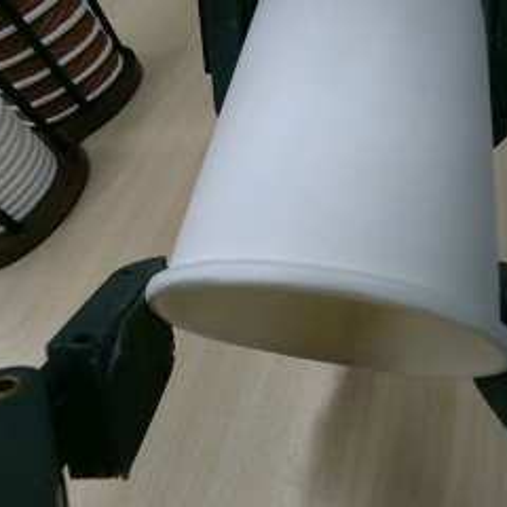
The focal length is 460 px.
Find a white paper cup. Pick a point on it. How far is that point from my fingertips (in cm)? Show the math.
Where the fingertips would meet: pixel (318, 284), depth ≈ 11.4 cm
White paper cup: pixel (332, 263), depth ≈ 5.8 cm
Ahead = object depth - fingertip depth = 5.8 - 11.4 = -5.6 cm
Right of the fingertips ≈ -0.3 cm
Down from the fingertips ≈ -0.6 cm
Distance = √(ahead² + right² + down²) = √((-5.6)² + (-0.3)² + (-0.6)²) = 5.6 cm
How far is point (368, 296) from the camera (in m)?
0.057
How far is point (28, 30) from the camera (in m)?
0.263
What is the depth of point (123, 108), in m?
0.316
